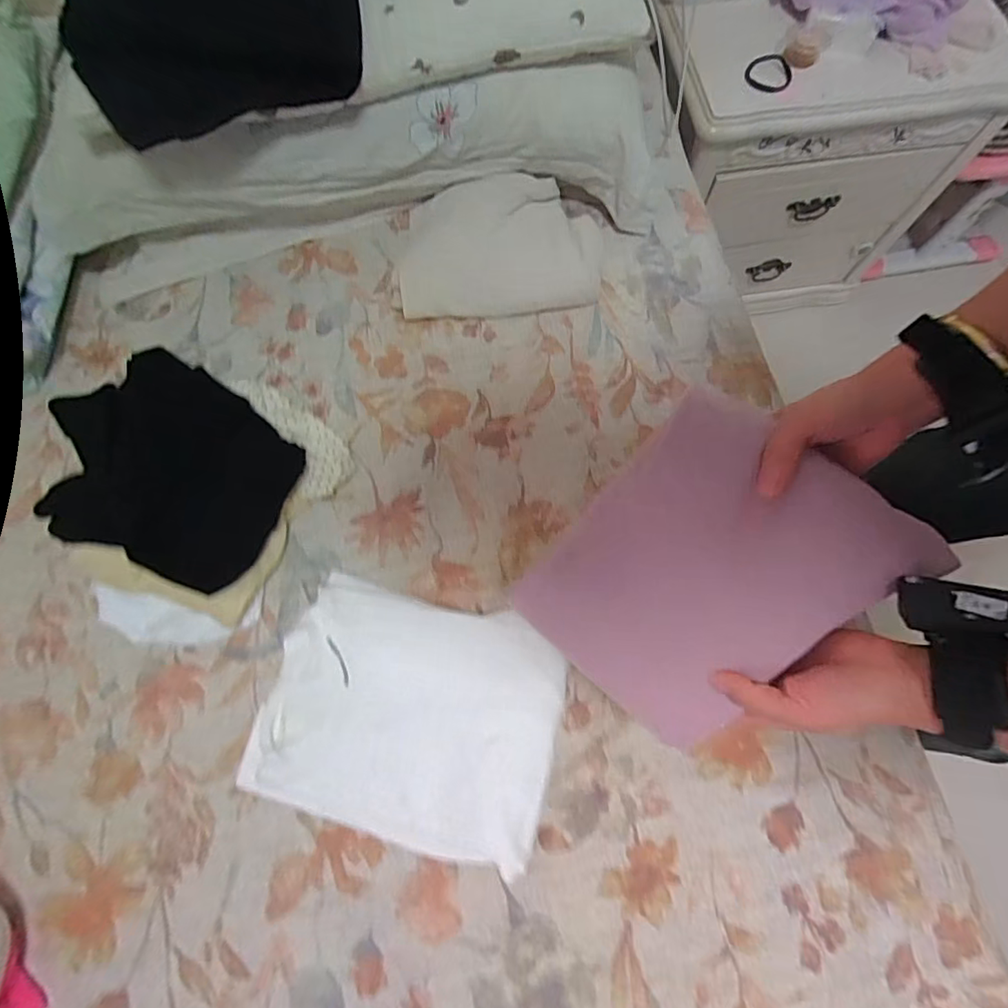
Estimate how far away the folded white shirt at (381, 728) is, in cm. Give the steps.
Edges: (259, 707), (546, 795)
True size ≈ 28.1 cm
Apparent size = √((546 − 259)² + (795 − 707)²) = 300 px
Focal length ≈ 540 px
Distance from the camera = focal length × true size ÷ apparent size = 540 × 28.1 ÷ 300 = 50.6 cm
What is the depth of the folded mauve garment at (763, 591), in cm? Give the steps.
Edges: (838, 466), (620, 708)
True size ≈ 24.4 cm
Apparent size = √((838 − 620)² + (708 − 466)²) = 326 px
Distance from the camera = focal length × true size ÷ apparent size = 540 × 24.4 ÷ 326 = 40.4 cm
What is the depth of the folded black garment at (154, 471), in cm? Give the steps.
Edges: (49, 404), (281, 516)
True size ≈ 25.6 cm
Apparent size = √((281 − 49)² + (516 − 404)²) = 258 px
Distance from the camera = focal length × true size ÷ apparent size = 540 × 25.6 ÷ 258 = 53.6 cm
